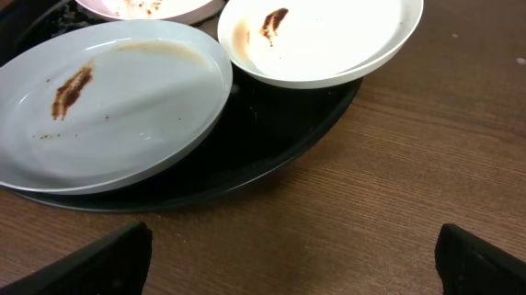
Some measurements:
Is the tray at column 275, row 139 within a radius of 7cm around the gripper fingertips? Reply YES or NO. NO
